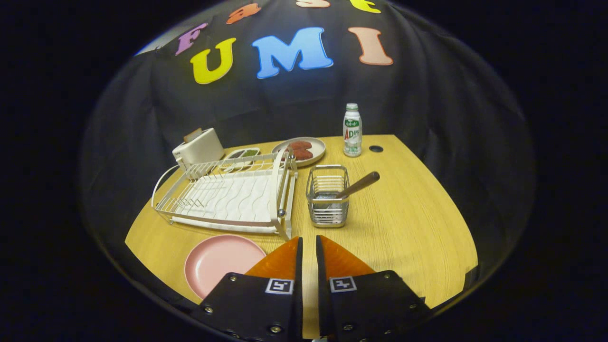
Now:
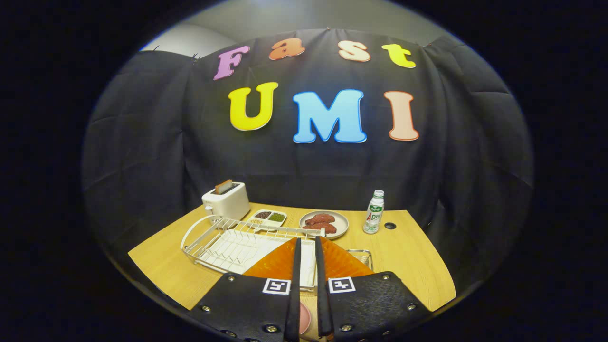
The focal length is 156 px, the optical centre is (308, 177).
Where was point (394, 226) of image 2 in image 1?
[381, 149]
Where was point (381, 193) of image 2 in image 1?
[354, 105]
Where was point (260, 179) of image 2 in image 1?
[230, 121]
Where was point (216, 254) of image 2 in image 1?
[188, 203]
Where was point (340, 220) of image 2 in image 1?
[317, 145]
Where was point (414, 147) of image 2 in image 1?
[391, 72]
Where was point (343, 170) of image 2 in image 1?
[314, 97]
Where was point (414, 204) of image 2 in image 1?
[402, 130]
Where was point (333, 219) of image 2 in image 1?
[309, 145]
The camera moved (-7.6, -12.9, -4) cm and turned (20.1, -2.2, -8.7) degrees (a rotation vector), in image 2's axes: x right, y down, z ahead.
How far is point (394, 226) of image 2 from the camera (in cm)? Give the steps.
In image 1: (381, 149)
Lens distortion: too large to triangulate
Depth by eye ≈ 58.7 cm
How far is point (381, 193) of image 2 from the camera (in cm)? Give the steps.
In image 1: (354, 105)
Lens distortion: too large to triangulate
Depth by eye ≈ 51.3 cm
